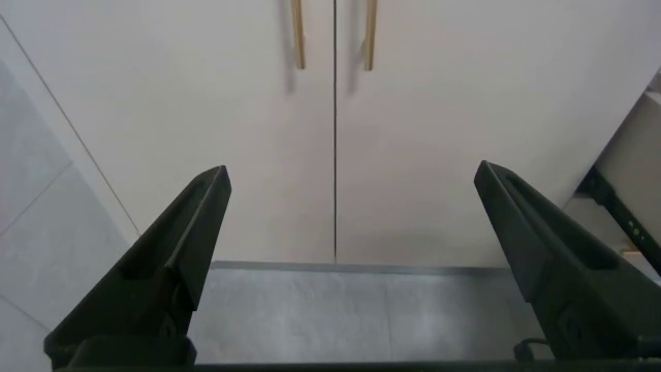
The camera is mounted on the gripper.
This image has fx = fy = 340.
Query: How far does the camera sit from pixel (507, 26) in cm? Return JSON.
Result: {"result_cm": 37.0}
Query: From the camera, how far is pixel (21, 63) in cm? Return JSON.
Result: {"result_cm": 40.9}
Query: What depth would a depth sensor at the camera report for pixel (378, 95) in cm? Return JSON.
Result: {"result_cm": 42.9}
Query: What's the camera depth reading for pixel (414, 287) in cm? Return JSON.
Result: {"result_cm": 78.8}
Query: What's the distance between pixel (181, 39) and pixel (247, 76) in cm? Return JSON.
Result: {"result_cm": 8.1}
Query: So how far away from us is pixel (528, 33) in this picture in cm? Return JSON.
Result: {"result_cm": 37.6}
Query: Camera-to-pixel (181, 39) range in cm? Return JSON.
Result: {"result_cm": 38.2}
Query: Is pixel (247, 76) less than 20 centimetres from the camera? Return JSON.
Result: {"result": false}
